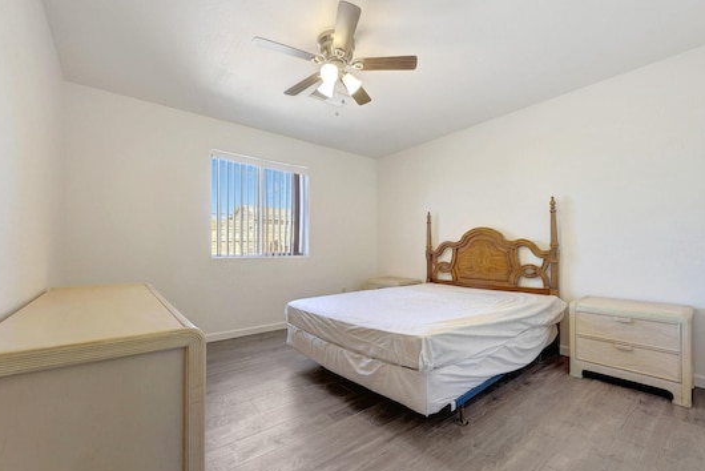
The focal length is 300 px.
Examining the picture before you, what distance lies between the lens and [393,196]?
468cm

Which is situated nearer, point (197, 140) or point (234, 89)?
point (234, 89)

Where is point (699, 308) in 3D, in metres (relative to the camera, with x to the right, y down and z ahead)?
(2.58, 0.54, 2.04)

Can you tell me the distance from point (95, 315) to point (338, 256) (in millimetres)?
3399

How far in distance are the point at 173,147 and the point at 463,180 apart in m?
3.30

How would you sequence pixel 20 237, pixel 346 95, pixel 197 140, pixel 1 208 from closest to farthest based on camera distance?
pixel 1 208, pixel 20 237, pixel 346 95, pixel 197 140

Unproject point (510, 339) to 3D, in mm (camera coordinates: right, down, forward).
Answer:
(1141, 757, 2041)

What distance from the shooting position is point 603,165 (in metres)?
2.57

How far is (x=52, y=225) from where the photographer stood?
2310mm

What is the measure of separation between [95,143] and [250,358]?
245cm

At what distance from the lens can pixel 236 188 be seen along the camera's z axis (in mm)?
3716

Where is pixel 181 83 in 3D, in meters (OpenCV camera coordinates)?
(-1.48, -1.32, 2.80)

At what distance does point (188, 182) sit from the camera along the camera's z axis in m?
3.38

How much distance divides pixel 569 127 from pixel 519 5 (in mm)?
1488

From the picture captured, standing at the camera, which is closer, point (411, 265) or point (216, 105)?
point (216, 105)

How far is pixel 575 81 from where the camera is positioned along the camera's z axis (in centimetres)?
263

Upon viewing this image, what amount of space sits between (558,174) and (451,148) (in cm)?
135

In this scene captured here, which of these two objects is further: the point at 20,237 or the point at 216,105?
the point at 216,105

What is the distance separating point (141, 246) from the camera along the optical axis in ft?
10.2

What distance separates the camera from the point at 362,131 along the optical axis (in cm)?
380

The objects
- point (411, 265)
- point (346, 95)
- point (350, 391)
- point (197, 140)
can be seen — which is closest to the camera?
point (350, 391)

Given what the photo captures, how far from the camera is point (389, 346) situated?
1742 mm

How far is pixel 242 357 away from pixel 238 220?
162cm
